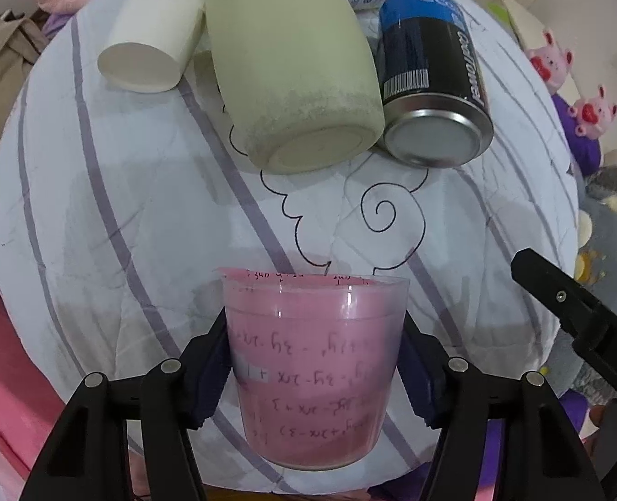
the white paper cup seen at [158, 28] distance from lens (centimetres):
8.9
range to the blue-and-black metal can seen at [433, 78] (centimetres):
9.7
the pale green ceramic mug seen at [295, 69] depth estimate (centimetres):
8.3
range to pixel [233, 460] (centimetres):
11.0
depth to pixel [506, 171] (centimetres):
16.0
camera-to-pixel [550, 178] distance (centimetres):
17.2
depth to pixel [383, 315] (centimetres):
8.0
